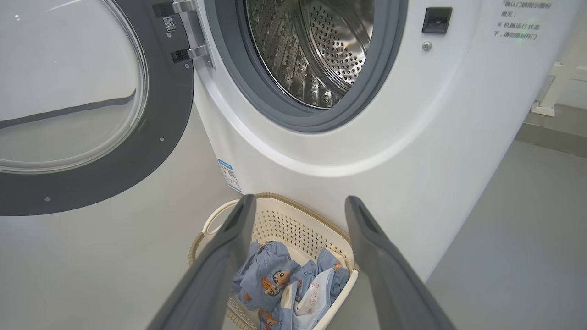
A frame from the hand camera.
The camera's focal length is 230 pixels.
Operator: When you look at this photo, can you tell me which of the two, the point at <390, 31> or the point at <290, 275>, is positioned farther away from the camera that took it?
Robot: point at <290, 275>
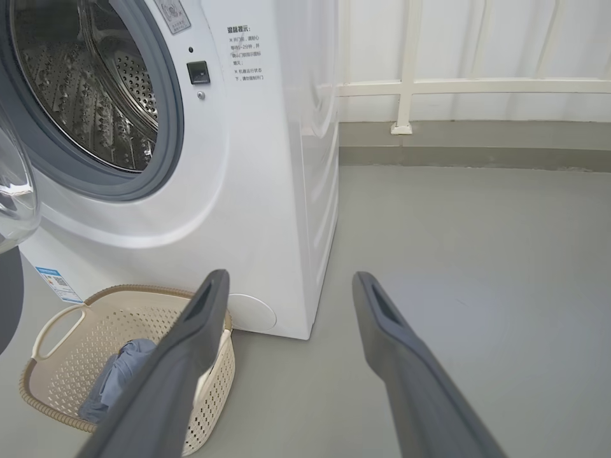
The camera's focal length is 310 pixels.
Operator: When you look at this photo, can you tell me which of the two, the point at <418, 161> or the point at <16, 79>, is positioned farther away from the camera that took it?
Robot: point at <418, 161>
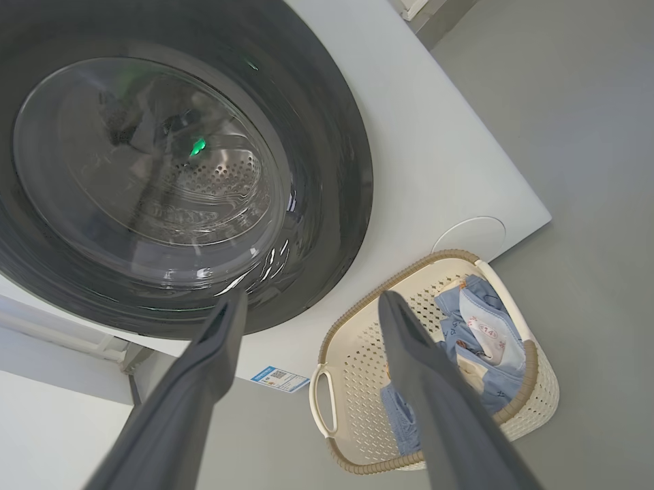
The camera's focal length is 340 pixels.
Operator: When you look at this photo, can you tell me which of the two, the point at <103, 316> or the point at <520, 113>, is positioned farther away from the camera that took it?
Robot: point at <520, 113>
